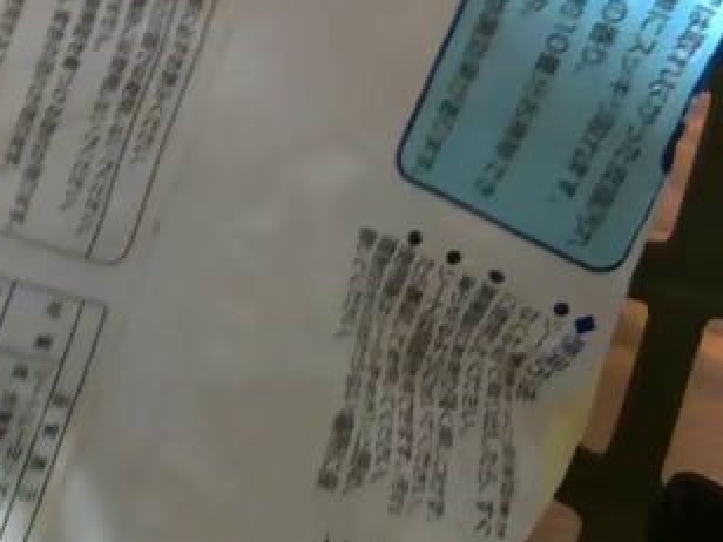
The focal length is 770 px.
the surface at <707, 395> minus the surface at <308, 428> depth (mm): 106
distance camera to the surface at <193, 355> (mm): 112
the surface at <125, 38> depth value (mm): 104
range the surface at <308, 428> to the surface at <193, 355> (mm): 21
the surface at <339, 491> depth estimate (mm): 116
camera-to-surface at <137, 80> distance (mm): 105
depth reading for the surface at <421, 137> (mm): 115
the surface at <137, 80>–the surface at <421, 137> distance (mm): 42
